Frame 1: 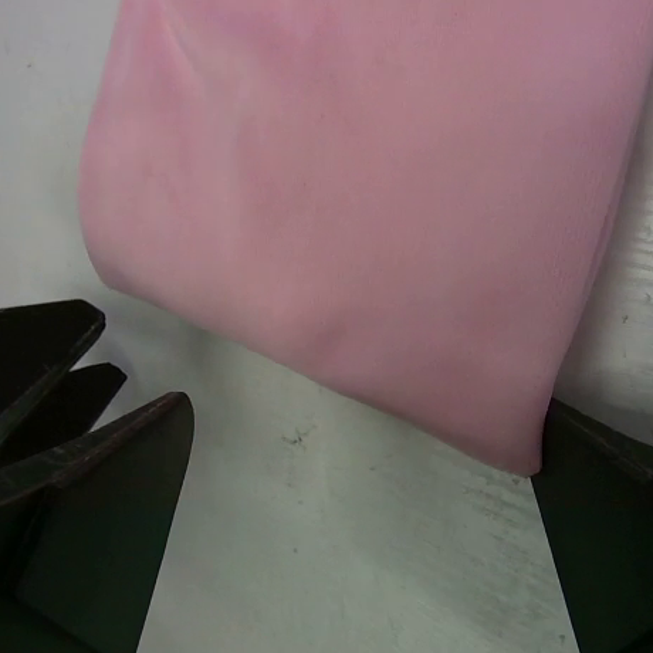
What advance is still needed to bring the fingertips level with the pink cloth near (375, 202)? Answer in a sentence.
The remaining forward travel before the fingers are even with the pink cloth near (375, 202) is 4 centimeters.
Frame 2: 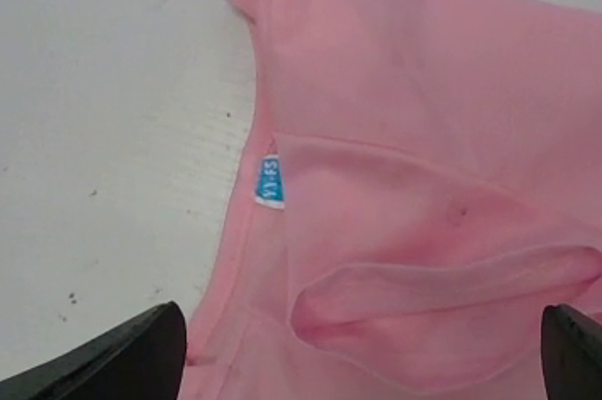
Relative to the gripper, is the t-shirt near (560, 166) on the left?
No.
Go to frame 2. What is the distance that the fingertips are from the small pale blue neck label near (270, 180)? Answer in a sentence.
Distance from the claw tips to the small pale blue neck label near (270, 180) is estimated at 18 centimeters.
